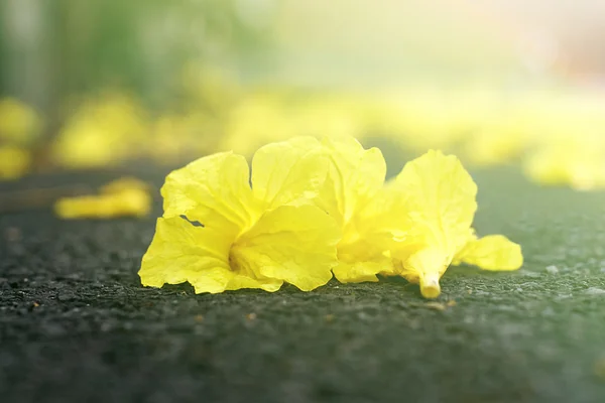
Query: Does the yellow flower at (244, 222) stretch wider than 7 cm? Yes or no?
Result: no
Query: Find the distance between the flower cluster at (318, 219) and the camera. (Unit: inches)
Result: 11.2
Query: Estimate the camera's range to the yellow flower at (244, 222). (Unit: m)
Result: 0.295
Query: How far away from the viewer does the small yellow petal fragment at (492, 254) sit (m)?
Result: 0.313
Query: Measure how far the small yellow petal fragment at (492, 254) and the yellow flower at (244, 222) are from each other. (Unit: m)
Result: 0.074
